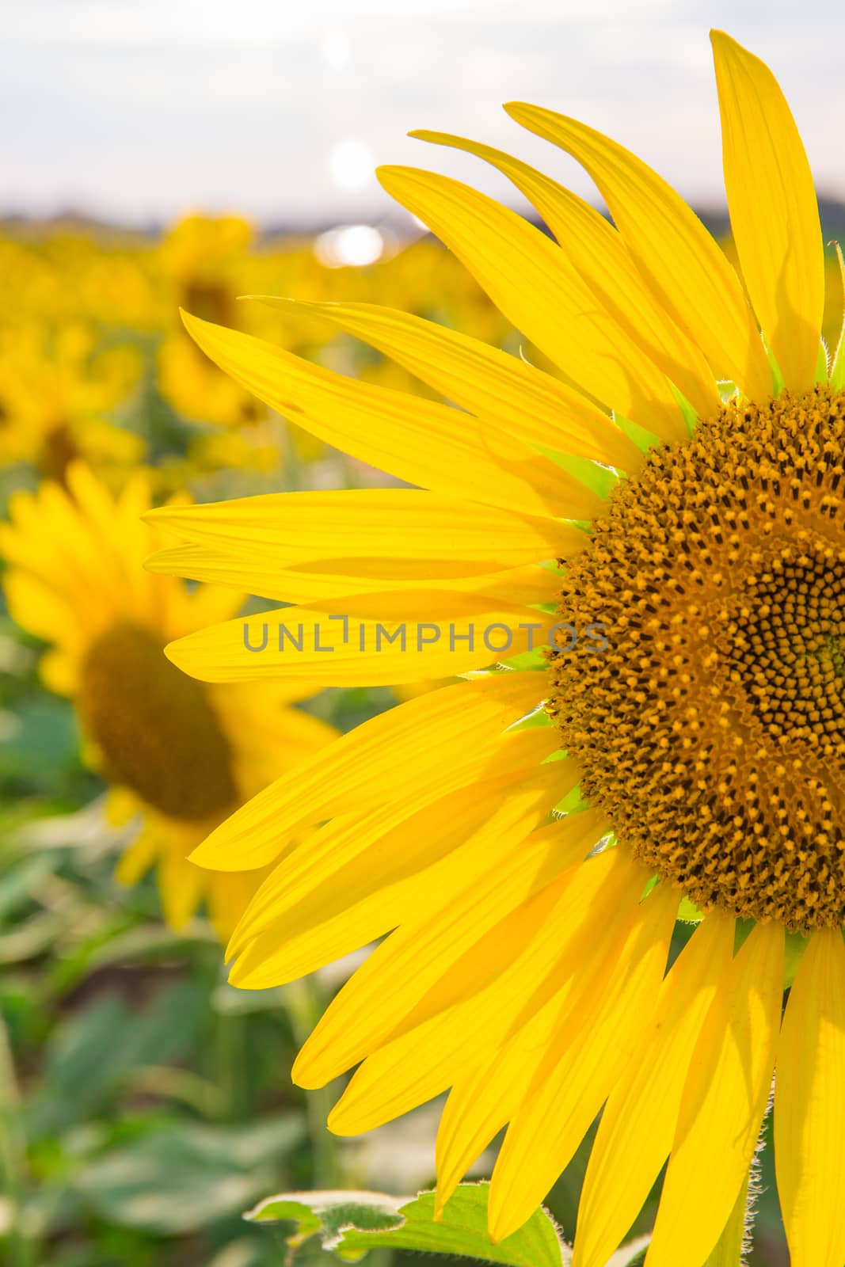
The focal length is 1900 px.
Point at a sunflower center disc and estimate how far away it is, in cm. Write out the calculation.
Pixel: (156, 728)
Edge pixels: (97, 639), (215, 816)
Apparent size = sqrt((215 - 97)^2 + (816 - 639)^2) = 213 px
Actual size ≈ 10.7 cm
Depth = focal length * actual size / apparent size = 1900 * 10.7 / 213 = 95.4 cm
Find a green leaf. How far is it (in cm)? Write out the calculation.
Pixel: (188, 1173)
Edge pixels: (86, 1199), (299, 1143)
Apparent size = sqrt((299 - 86)^2 + (1199 - 1143)^2) = 220 px
Actual size ≈ 11.5 cm
Depth = focal length * actual size / apparent size = 1900 * 11.5 / 220 = 99.3 cm
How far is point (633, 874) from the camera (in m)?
0.667
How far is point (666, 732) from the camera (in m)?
0.657
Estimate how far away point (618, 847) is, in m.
0.669
